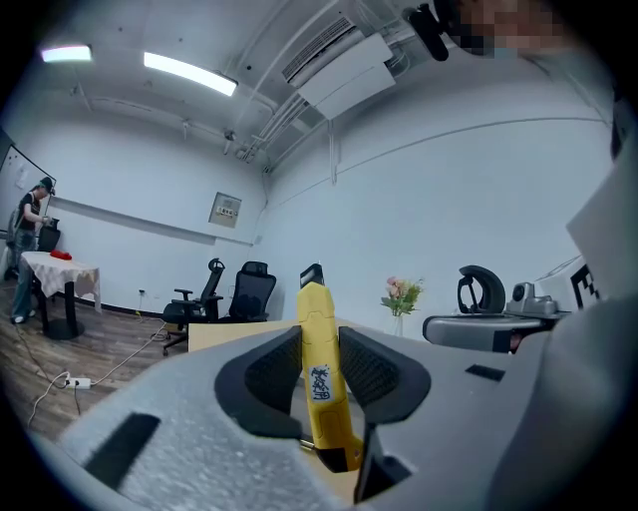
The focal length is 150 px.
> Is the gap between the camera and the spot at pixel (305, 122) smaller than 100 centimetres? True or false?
false
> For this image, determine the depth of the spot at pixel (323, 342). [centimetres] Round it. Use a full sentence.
The spot at pixel (323, 342) appears at a camera distance of 10 centimetres.
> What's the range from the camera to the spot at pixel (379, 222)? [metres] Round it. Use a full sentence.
The distance from the camera to the spot at pixel (379, 222) is 1.07 metres.
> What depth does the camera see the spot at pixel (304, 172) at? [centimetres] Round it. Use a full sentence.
The camera sees the spot at pixel (304, 172) at a depth of 197 centimetres.
